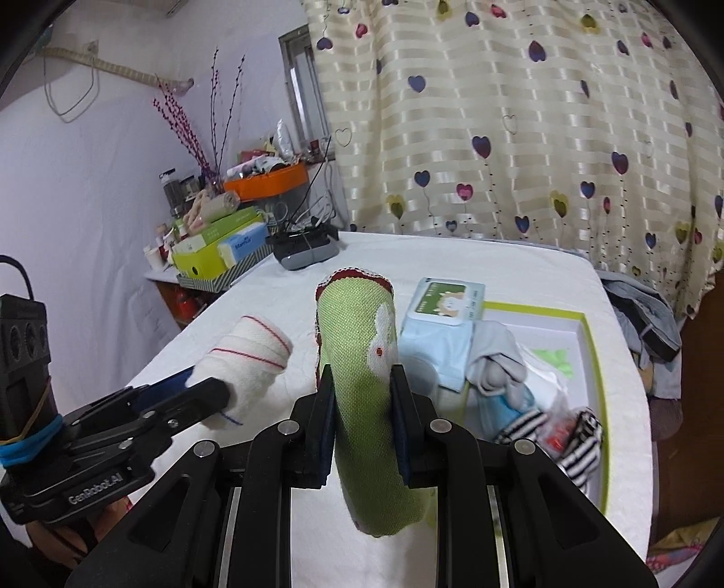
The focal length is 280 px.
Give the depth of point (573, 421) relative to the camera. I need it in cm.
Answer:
17.5 cm
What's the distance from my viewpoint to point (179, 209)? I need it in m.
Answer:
0.963 m
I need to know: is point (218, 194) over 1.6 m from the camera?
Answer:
No
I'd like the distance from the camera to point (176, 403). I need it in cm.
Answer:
11.2 cm
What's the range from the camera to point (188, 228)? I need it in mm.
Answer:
896 mm
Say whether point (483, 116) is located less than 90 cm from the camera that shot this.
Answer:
Yes
